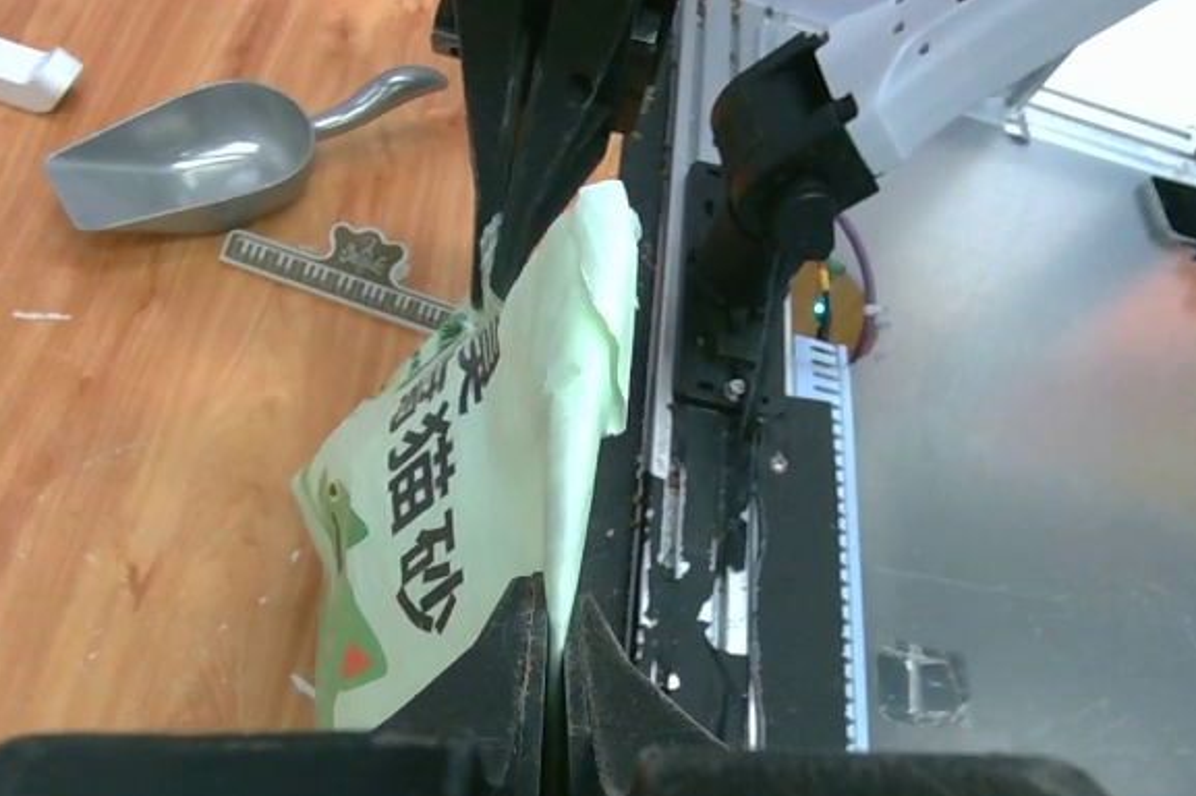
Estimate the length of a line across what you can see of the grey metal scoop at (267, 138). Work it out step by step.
True span: about 22.6 cm
Endpoints: (68, 213), (441, 74)
Span in the image = sqrt((441 - 68)^2 + (213 - 74)^2) = 398 px
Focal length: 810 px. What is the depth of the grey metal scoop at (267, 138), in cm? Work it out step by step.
Depth = focal length * true span / span in the image = 810 * 22.6 / 398 = 46.0 cm
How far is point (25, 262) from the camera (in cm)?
42.5
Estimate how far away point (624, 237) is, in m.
0.146
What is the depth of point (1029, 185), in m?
0.664
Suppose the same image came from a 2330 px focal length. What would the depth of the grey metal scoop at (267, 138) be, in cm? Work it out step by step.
Depth = focal length * true span / span in the image = 2330 * 22.6 / 398 = 132.3 cm
